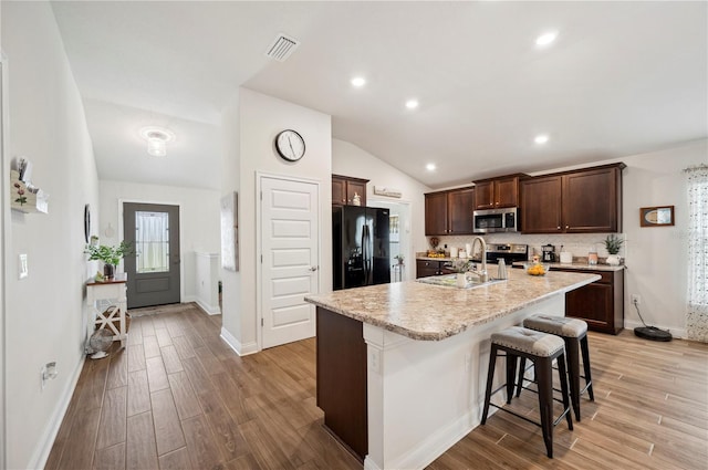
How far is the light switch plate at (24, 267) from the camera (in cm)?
154.3
